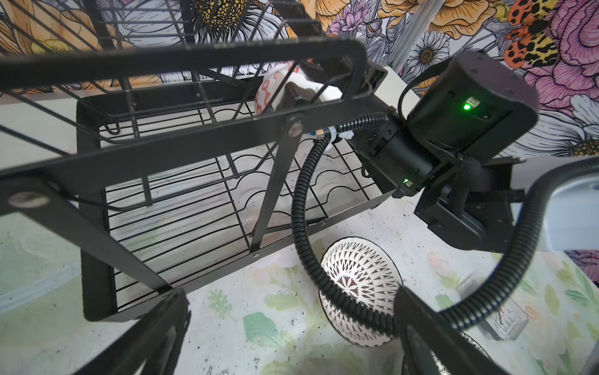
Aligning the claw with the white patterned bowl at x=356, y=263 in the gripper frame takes 10 centimeters right and 15 centimeters down.
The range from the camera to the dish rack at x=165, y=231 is 29 centimeters.
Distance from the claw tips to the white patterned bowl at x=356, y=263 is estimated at 24 centimeters.
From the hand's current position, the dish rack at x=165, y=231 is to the left.
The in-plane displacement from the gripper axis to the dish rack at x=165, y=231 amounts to 17 centimeters left and 10 centimeters down.
